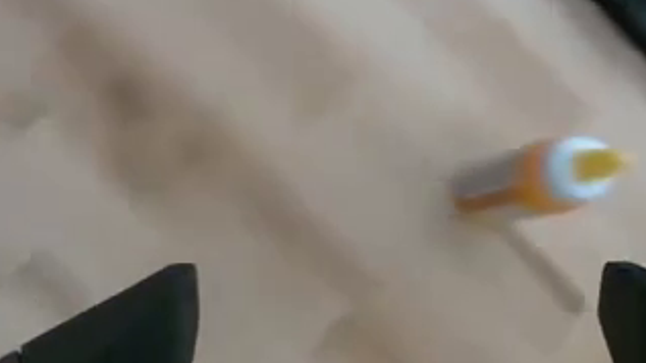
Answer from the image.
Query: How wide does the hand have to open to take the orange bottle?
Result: about 3.3 cm
